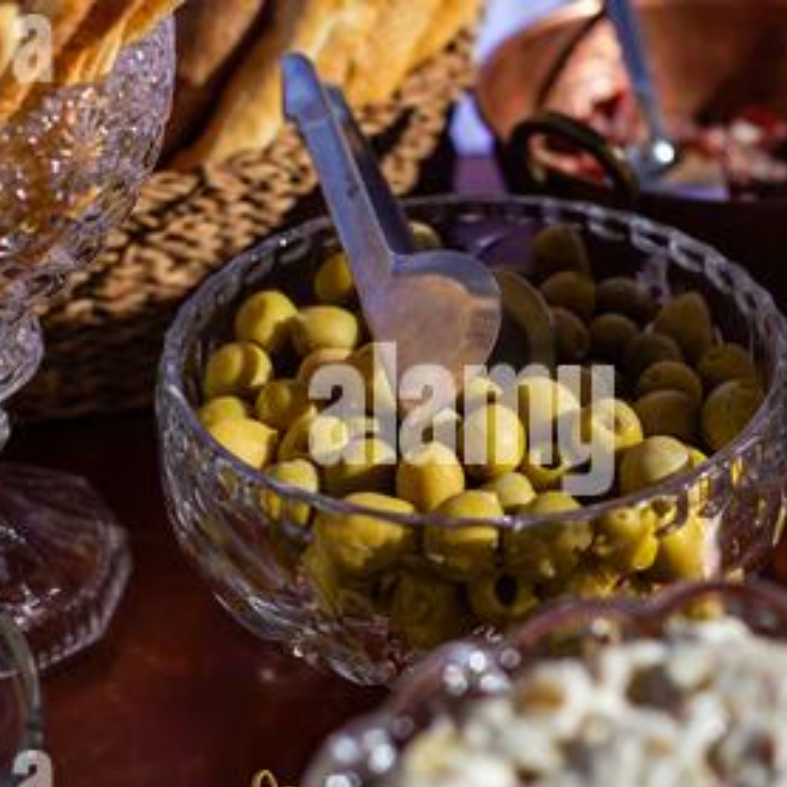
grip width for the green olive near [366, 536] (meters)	0.021
